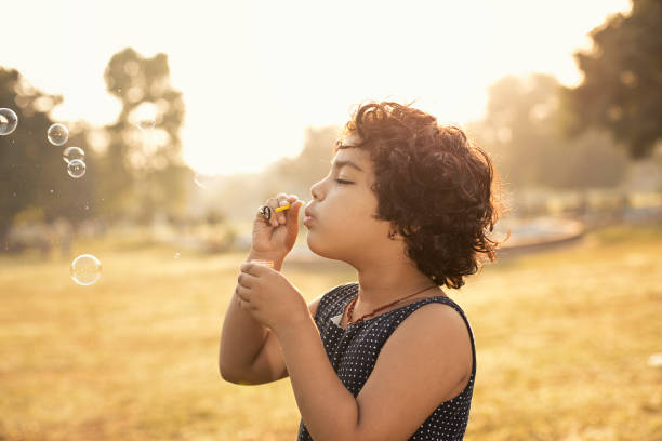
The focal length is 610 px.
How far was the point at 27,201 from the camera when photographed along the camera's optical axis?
5566 millimetres

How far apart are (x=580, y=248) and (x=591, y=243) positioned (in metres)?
2.06

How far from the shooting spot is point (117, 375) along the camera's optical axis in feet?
24.1

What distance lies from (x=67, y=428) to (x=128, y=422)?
0.52 metres

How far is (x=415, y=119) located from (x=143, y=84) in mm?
8434

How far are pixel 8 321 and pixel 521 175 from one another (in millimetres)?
41067

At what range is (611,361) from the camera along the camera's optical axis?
6.43m

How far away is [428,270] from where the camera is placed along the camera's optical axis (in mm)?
1797

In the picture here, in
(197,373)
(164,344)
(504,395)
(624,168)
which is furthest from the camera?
(624,168)

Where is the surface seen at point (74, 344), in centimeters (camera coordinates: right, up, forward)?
(-397, -191, 941)

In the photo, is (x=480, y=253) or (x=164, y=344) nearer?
(x=480, y=253)

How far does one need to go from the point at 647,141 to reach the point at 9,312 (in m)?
15.4

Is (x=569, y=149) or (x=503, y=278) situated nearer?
(x=503, y=278)

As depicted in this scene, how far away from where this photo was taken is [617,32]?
13.8 m

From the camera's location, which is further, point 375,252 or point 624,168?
point 624,168

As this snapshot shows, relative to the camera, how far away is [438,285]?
191 centimetres

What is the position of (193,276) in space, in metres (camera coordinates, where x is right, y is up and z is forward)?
(-4.45, -1.80, 19.67)

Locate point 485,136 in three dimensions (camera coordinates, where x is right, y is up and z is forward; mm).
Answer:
(12708, 6911, 50281)

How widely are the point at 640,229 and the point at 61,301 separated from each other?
24540 mm

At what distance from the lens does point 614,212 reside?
121 ft

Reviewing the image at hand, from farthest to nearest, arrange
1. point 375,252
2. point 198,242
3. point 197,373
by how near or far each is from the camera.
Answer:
point 198,242 → point 197,373 → point 375,252

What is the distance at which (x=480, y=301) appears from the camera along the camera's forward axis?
11508 millimetres
